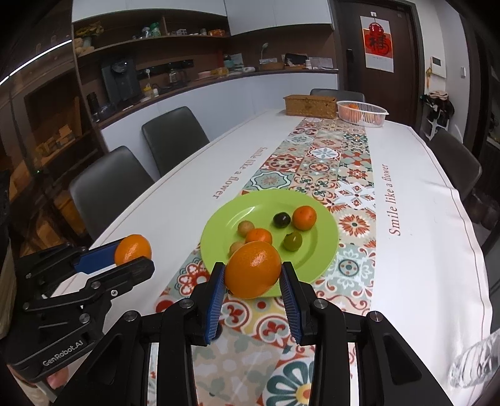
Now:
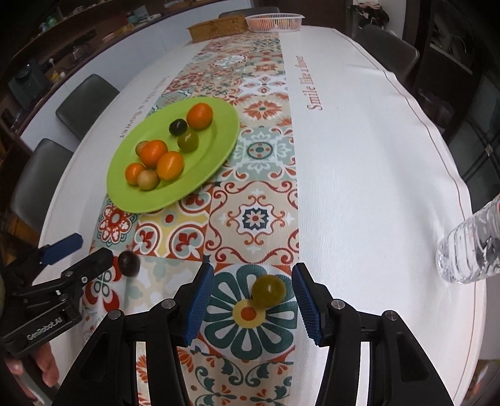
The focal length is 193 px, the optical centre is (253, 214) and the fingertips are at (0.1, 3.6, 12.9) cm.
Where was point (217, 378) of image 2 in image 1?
out of view
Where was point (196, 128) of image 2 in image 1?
[299, 228]
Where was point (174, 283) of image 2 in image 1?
[253, 359]
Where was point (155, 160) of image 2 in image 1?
[262, 250]
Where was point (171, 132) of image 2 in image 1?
[274, 221]
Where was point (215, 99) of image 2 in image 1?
[315, 199]
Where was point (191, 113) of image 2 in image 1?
[298, 212]
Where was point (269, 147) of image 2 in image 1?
[356, 266]
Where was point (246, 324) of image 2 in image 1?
[304, 401]
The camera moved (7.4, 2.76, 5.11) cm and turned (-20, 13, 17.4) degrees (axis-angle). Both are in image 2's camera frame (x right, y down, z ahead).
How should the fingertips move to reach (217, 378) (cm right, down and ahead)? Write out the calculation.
Match in image 1: out of view, so can't triangulate
Depth by eye ≈ 13.0 cm
Right of the camera ≈ -3.3 cm
Down from the camera ≈ 15.3 cm
From the fingertips = (right, down, depth) − fingertips = (-3.3, 15.3, 13.0) − (0.1, 3.6, 12.9) = (-3.4, 11.7, 0.1) cm
Would closing now pinch that exact spot? no
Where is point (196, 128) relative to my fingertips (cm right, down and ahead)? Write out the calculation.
Match in image 1: (299, 228)
Lens distortion: too large to triangulate
Depth by eye ≈ 24.6 cm
Right of the camera ≈ -8.0 cm
Down from the camera ≈ -12.3 cm
From the fingertips = (right, down, depth) − fingertips = (-8.0, -12.3, 24.6) − (0.1, 3.6, 12.9) = (-8.1, -15.9, 11.7) cm
Would closing now pinch that exact spot? no
